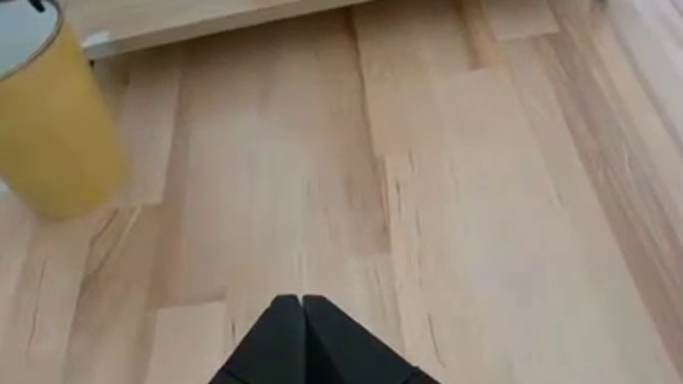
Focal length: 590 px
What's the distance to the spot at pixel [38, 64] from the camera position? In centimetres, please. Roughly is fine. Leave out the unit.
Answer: 30
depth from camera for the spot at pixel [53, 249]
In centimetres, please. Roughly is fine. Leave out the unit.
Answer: 36
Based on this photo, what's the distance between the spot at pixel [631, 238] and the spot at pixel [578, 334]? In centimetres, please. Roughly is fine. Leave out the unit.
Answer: 6
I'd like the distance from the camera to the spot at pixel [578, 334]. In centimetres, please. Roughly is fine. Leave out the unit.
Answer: 29
